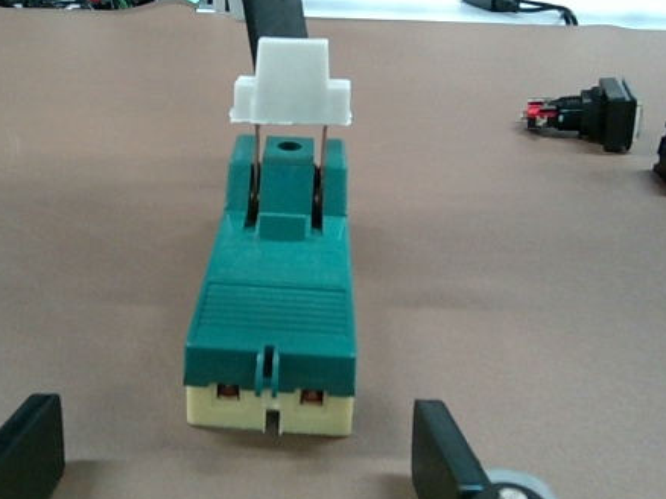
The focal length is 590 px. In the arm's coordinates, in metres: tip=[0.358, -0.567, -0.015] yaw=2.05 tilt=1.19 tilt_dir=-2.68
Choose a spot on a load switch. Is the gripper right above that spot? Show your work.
Load switch: pixel (274, 294)
Going straight down, the gripper lands at: (239, 431)
Gap right in the image ≈ 0.009 m
Gap up in the image ≈ 0.019 m
Image right, in the arm's axes = (cos(yaw), sin(yaw)) = (cos(2.05), sin(2.05)) = (-0.461, 0.887)
Image up, in the arm's axes = (-sin(yaw), cos(yaw)) = (-0.887, -0.461)
Move = gap right × image right + gap up × image up = 0.009 × (-0.461, 0.887) + 0.019 × (-0.887, -0.461) = (-0.021, -0.001) m
Target = tip + move = (0.358, -0.567) + (-0.021, -0.001) = (0.337, -0.568) m
Length of the move = √((-0.021)² + (-0.001)²) = 0.021 m
Lined up (within 0.02 m)? 0.021 ≥ 0.02, so no
